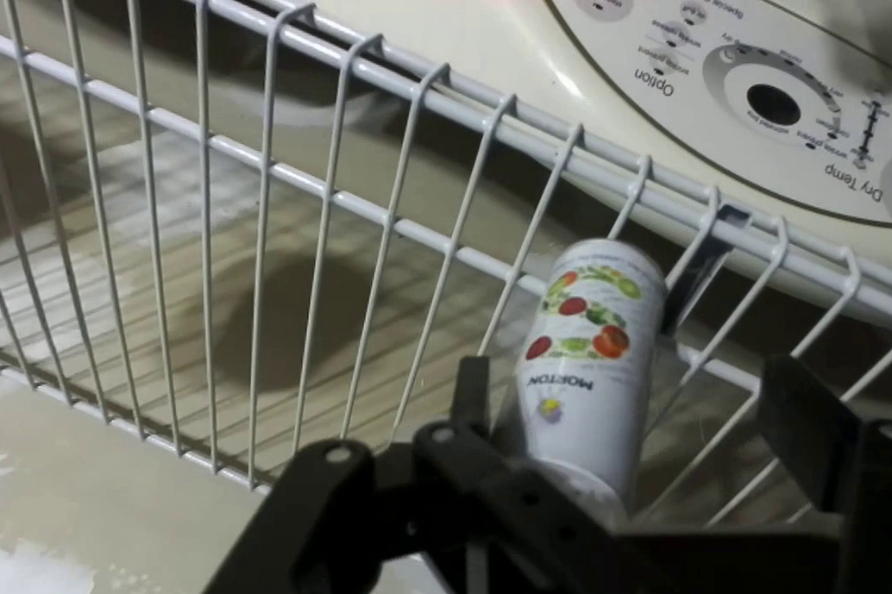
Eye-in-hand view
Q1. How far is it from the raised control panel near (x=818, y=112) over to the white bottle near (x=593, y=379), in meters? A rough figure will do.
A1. 0.29

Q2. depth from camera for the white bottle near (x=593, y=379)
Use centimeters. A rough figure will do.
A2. 17

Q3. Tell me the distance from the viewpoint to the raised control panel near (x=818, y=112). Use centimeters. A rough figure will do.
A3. 37

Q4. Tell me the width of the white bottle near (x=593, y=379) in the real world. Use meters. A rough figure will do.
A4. 0.04

